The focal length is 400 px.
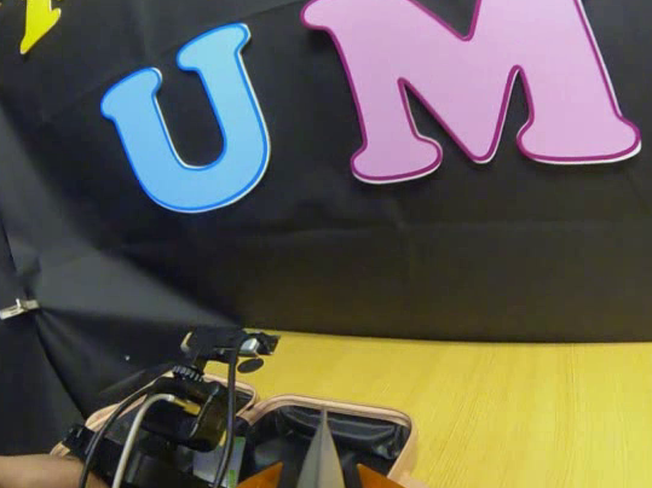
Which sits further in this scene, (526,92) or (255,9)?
(255,9)

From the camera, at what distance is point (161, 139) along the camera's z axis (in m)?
0.576

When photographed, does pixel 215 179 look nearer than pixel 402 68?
No

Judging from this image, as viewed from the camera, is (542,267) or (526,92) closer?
(526,92)

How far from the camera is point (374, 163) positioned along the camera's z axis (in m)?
0.487

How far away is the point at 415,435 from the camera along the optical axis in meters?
0.354

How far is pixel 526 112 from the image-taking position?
38.6 centimetres

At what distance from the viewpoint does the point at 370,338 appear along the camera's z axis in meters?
0.709

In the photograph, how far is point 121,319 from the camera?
725mm

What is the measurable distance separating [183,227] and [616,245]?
0.684 m

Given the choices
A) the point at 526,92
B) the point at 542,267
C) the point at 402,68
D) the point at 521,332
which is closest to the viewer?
the point at 526,92

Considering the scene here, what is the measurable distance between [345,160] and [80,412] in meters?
0.924

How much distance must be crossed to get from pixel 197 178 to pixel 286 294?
0.273m

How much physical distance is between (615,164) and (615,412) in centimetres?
34.9

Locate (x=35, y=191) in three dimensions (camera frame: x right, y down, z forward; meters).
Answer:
(-0.576, -0.146, 0.617)

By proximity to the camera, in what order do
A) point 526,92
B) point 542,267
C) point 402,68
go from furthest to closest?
point 542,267 → point 402,68 → point 526,92

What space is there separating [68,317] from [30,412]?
308mm

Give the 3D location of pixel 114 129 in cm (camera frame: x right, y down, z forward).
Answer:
(-36.1, -23.9, 57.9)

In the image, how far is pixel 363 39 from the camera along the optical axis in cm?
42.1

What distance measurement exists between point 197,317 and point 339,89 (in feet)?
1.902

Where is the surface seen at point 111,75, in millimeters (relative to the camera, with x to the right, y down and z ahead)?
(-355, -343, 533)

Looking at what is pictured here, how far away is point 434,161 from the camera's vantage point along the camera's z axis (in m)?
0.457

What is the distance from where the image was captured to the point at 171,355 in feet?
2.532
